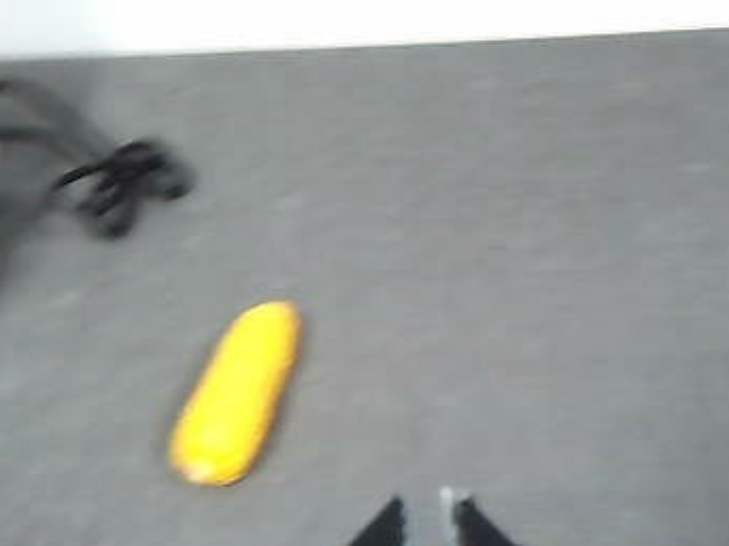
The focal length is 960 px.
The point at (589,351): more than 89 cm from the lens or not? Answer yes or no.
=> No.
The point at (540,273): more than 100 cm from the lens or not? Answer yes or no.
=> No.
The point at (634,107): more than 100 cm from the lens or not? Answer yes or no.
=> No.
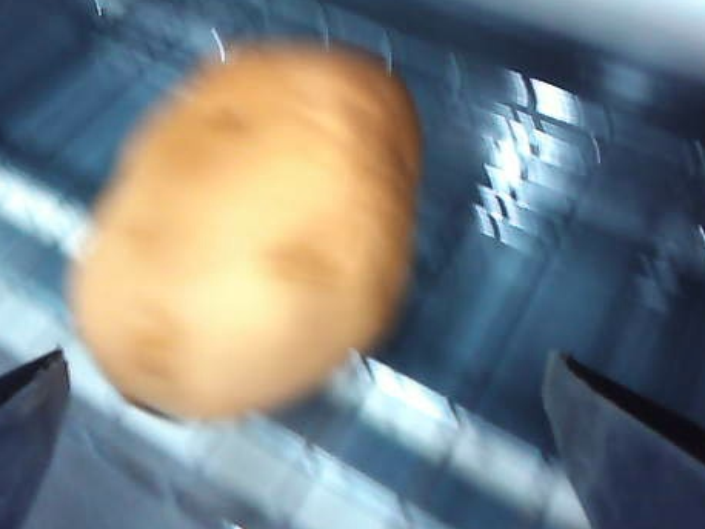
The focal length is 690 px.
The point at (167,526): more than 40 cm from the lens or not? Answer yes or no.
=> No.
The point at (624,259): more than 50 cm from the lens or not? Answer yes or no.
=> No.
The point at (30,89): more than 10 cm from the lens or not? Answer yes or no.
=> Yes.
